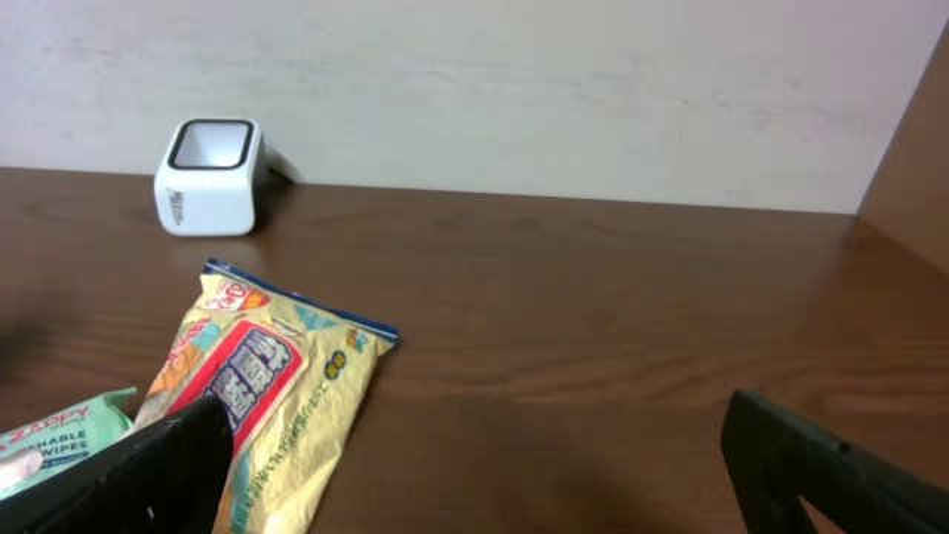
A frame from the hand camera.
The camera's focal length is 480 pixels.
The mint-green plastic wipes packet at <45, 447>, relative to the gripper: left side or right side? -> left
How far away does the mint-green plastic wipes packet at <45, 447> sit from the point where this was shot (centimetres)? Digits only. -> 22.9
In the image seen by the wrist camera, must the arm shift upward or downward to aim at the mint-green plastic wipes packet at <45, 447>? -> down
